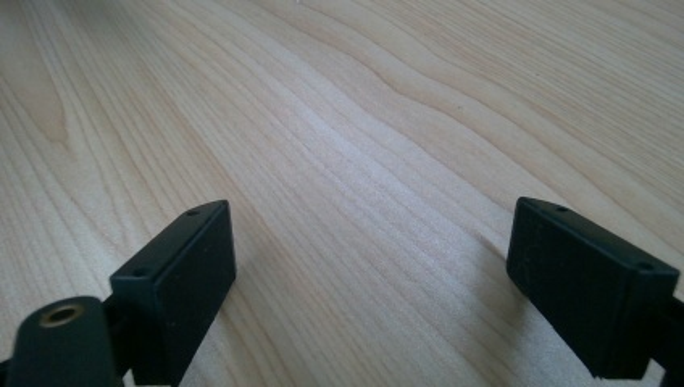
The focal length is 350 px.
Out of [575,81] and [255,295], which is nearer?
[255,295]

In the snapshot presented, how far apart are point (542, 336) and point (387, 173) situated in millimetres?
64

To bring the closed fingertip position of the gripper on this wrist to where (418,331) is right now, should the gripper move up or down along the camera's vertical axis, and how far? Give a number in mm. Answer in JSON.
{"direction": "down", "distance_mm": 29}

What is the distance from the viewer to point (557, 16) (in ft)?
0.52

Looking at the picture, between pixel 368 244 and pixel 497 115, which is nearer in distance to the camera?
pixel 368 244

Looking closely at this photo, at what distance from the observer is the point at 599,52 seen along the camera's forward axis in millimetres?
147

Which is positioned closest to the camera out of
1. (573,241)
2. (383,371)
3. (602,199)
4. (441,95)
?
(573,241)

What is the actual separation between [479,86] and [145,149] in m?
0.13

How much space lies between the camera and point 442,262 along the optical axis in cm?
10.4

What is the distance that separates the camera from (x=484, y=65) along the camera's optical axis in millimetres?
143

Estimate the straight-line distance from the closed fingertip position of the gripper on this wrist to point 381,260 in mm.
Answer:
15

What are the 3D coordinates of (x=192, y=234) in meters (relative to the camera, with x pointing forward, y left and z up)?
(0.072, 0.030, -0.008)

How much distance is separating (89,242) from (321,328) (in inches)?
2.95

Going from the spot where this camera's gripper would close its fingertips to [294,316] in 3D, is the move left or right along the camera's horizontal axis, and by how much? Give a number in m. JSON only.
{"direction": "left", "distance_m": 0.022}

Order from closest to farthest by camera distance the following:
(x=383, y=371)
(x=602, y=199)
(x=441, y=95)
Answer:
(x=383, y=371), (x=602, y=199), (x=441, y=95)

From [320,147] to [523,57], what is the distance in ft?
0.31

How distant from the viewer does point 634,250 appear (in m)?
0.06

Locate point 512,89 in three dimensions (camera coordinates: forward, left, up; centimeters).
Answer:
(13.7, -6.7, 4.1)

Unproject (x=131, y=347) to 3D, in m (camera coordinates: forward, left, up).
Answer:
(0.060, 0.036, -0.026)

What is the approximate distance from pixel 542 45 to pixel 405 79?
6.4 cm

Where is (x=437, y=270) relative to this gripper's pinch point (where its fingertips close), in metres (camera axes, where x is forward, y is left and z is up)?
(-0.010, -0.020, -0.014)

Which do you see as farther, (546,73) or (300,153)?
(546,73)

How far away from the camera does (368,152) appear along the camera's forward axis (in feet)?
0.40

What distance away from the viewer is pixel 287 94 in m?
0.13

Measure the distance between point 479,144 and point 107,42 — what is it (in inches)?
6.21

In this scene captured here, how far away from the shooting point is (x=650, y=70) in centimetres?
14.2

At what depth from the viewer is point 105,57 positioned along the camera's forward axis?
14.4cm
